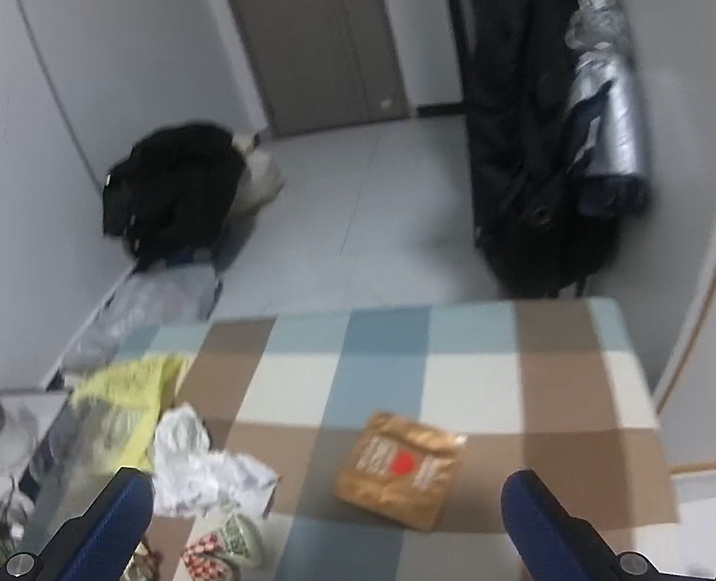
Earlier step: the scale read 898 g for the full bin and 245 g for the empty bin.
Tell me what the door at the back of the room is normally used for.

It is used to enter or leave the room and to close it off.

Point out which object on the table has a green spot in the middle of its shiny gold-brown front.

The square packet, but its spot is red.

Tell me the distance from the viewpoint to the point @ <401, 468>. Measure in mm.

219 mm.

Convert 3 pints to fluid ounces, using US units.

48 US fluid ounces

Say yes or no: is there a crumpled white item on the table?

Yes, on the left side.

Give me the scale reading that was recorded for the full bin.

The full bin read 898 g.

